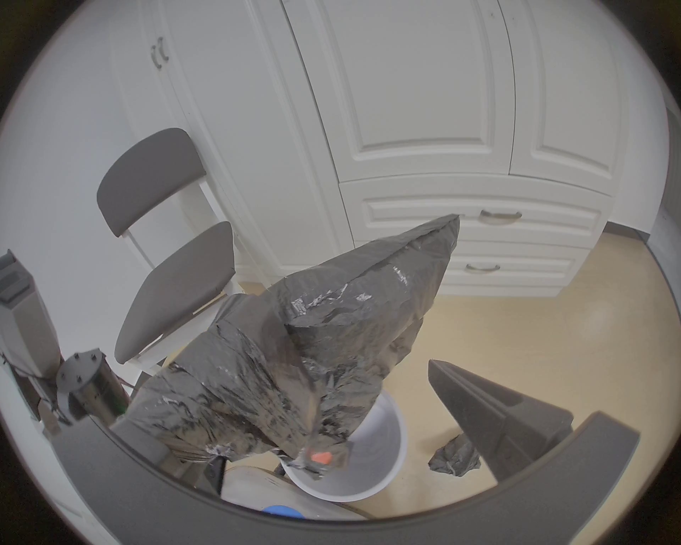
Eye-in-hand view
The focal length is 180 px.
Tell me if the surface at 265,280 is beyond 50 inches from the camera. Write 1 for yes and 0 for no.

0

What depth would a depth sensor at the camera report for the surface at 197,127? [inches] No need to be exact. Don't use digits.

Fourteen inches.

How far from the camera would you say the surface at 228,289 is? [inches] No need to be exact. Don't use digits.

Thirteen inches.

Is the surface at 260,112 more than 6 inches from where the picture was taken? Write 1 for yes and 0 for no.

1

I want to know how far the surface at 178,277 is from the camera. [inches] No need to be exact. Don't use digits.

Fourteen inches.

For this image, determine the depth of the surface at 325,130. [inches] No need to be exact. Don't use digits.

Thirteen inches.

